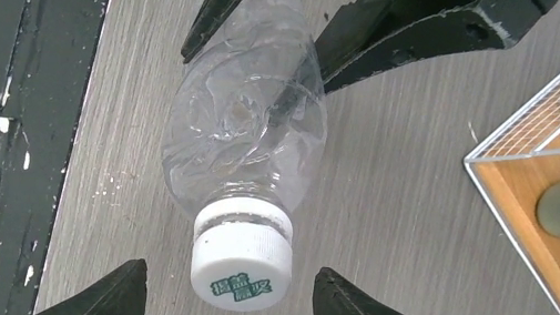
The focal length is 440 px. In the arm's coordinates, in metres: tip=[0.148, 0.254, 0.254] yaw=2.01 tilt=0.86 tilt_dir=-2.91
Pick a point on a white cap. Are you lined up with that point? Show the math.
White cap: at (242, 260)
Where the gripper would land, going straight down: (227, 273)
Error right in the picture ≈ -0.002 m
Error up in the picture ≈ 0.009 m
Picture right, in the arm's axes = (cos(yaw), sin(yaw)) = (cos(2.01), sin(2.01)) = (-0.425, 0.905)
Picture up, in the arm's axes = (-sin(yaw), cos(yaw)) = (-0.905, -0.425)
Move = error right × picture right + error up × picture up = -0.002 × (-0.425, 0.905) + 0.009 × (-0.905, -0.425) = (-0.007, -0.006) m
Goal = tip + move = (0.148, 0.254) + (-0.007, -0.006) = (0.141, 0.248) m
Length of the move = √((-0.007)² + (-0.006)²) = 0.009 m
Lined up (within 0.02 m)? 0.009 < 0.02, so yes
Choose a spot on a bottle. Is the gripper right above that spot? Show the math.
Bottle: at (247, 128)
Where the gripper would land, going straight down: (227, 273)
Error right in the picture ≈ 0.008 m
Error up in the picture ≈ 0.050 m
Picture right, in the arm's axes = (cos(yaw), sin(yaw)) = (cos(2.01), sin(2.01)) = (-0.425, 0.905)
Picture up, in the arm's axes = (-sin(yaw), cos(yaw)) = (-0.905, -0.425)
Move = error right × picture right + error up × picture up = 0.008 × (-0.425, 0.905) + 0.050 × (-0.905, -0.425) = (-0.049, -0.014) m
Goal = tip + move = (0.148, 0.254) + (-0.049, -0.014) = (0.099, 0.240) m
Length of the move = √((-0.049)² + (-0.014)²) = 0.051 m
Lined up (within 0.02 m)? 0.051 ≥ 0.02, so no
